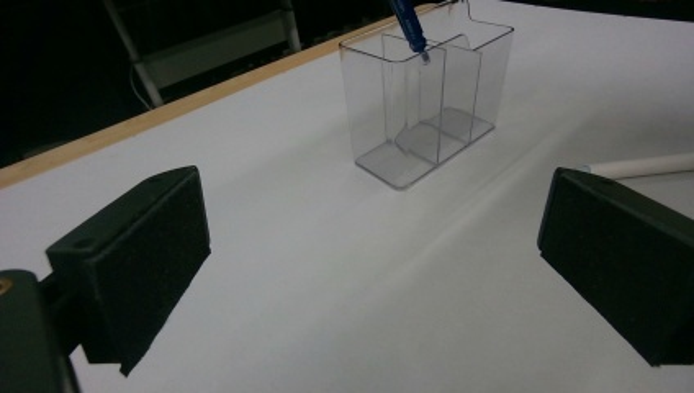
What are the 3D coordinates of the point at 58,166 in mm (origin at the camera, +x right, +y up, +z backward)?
(-339, 36, -413)

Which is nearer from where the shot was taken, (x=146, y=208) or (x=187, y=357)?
(x=146, y=208)

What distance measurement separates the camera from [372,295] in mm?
215

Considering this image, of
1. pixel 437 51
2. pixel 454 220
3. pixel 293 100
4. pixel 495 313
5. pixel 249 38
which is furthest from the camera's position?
pixel 249 38

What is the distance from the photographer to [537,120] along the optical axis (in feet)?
1.08

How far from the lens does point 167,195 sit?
3.00 inches

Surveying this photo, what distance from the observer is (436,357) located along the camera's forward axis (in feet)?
0.60

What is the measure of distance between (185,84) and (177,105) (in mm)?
1551

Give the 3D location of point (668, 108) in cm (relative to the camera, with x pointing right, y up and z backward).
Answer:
(29.0, 7.9, -31.8)

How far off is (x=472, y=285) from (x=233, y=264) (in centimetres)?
15.8

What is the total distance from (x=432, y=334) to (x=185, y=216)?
0.511ft

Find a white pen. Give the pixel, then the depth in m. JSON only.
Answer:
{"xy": [645, 166], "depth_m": 0.261}

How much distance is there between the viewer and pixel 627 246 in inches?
2.40

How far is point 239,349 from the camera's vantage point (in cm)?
20.0

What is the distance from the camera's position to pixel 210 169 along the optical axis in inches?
13.21

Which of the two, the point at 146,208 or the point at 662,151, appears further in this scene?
the point at 662,151

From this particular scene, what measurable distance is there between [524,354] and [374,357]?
0.08 metres

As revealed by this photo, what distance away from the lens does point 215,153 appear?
1.172 ft
